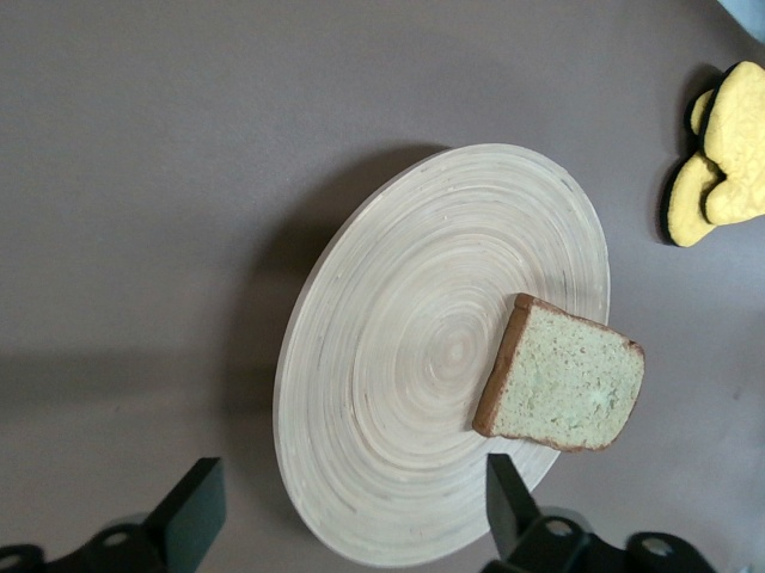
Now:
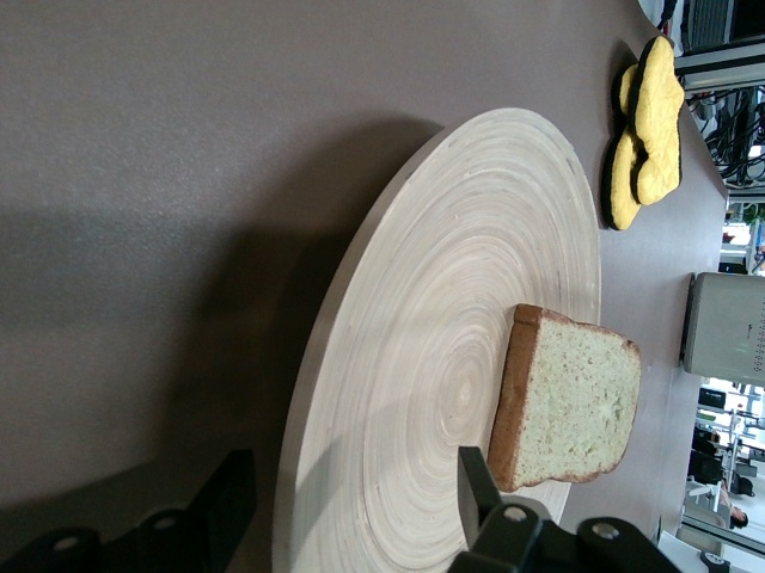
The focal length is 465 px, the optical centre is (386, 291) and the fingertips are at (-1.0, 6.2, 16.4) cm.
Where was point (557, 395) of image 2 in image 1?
[544, 372]
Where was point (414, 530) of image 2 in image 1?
[396, 437]
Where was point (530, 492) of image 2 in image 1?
[508, 444]
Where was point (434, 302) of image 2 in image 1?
[427, 277]
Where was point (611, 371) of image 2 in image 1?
[606, 364]
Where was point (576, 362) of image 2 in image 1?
[567, 348]
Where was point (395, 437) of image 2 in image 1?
[384, 364]
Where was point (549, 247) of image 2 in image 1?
[552, 250]
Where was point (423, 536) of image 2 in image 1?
[405, 445]
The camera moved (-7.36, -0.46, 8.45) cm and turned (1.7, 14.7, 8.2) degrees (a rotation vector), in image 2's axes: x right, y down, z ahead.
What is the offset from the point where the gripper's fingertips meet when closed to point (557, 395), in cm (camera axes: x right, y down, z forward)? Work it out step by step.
Match in image 1: (544, 372)
Lens distortion: small
Corrected for the turn = (544, 372) rotated by (-1.7, -14.7, -8.2) degrees = (430, 368)
Shift in x = 430 − 557 = -127 px
Pixels from centre = 430 − 386 = 44 px
Depth = (focal length × move right − pixels from centre × move ahead) ÷ shift = (465 × (-7.36) − 44 × 8.45) ÷ (-127) = (-3422.4 − 371.8) ÷ (-127) = -3794.2 ÷ (-127) = 29.9 cm
Right of the camera = (x − centre x) × depth ÷ focal length = (557 − 386) × 29.9 ÷ 465 = 11.0 cm
Down from the camera = (y − centre y) × depth ÷ focal length = (395 − 291) × 29.9 ÷ 465 = 6.7 cm
From the fingertips = (right, down, depth) − fingertips = (11.0, 6.7, 29.9) − (-1.0, 6.2, 16.4) = (12.0, 0.5, 13.5) cm
Between the fingers? no
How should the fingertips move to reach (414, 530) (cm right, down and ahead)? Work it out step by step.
Match in image 1: (396, 437)
Lens distortion: small
Corrected for the turn = (396, 437) rotated by (-1.7, -14.7, -8.2) degrees = (297, 461)
Shift in x = 297 − 414 = -117 px
Pixels from centre = 297 − 386 = -89 px
Depth = (focal length × move right − pixels from centre × move ahead) ÷ shift = (465 × (-7.36) − (-89) × 8.45) ÷ (-117) = (-3422.4 − (-752.05)) ÷ (-117) = -2670.35 ÷ (-117) = 22.8 cm
Right of the camera = (x − centre x) × depth ÷ focal length = (414 − 386) × 22.8 ÷ 465 = 1.4 cm
Down from the camera = (y − centre y) × depth ÷ focal length = (530 − 291) × 22.8 ÷ 465 = 11.7 cm
From the fingertips = (right, down, depth) − fingertips = (1.4, 11.7, 22.8) − (-1.0, 6.2, 16.4) = (2.4, 5.5, 6.4) cm
Between the fingers? no
